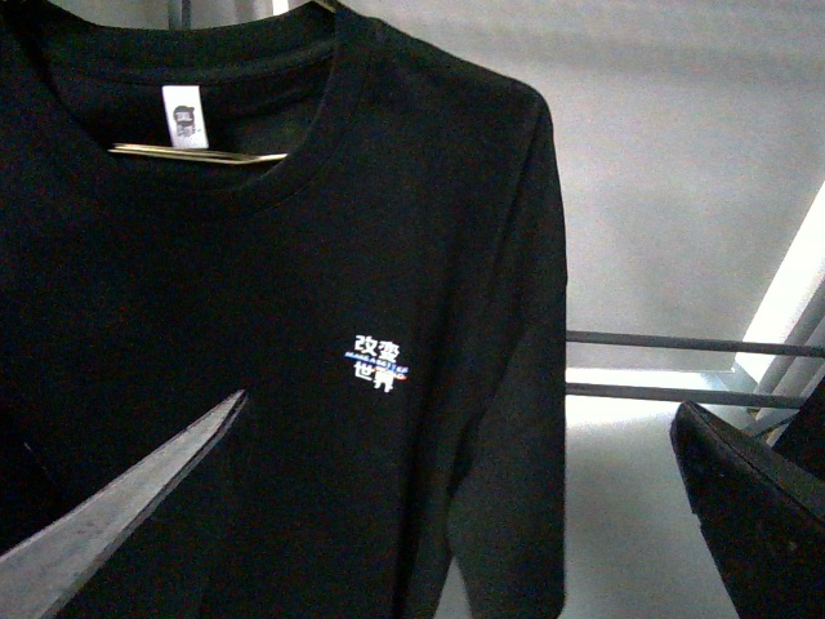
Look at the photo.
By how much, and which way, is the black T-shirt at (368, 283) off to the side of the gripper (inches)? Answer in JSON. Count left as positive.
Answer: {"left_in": 1.4}
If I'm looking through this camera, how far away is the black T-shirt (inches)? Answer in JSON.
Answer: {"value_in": 11.4}
